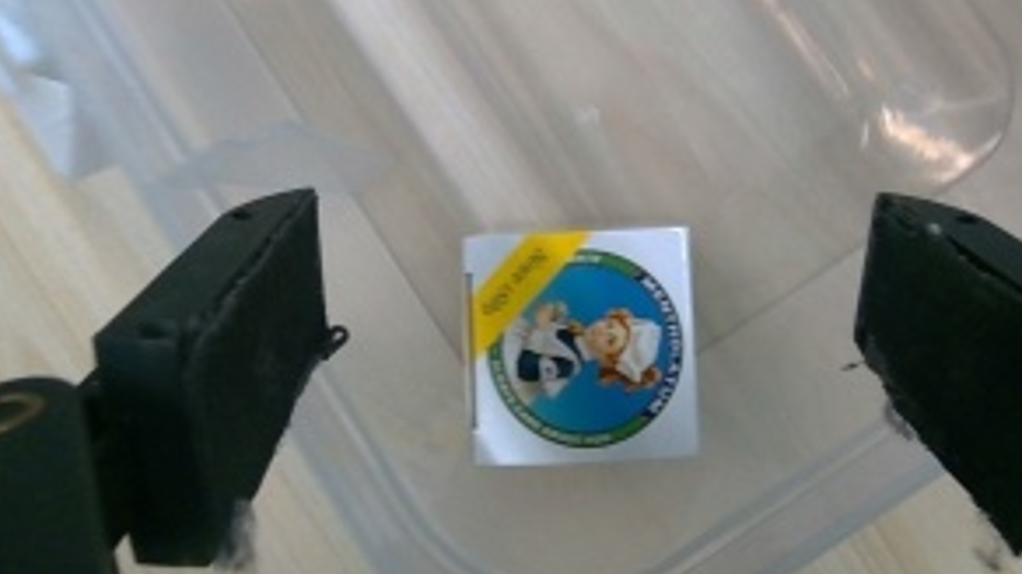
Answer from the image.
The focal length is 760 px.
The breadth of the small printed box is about 0.04 m.
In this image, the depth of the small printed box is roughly 0.15 m.
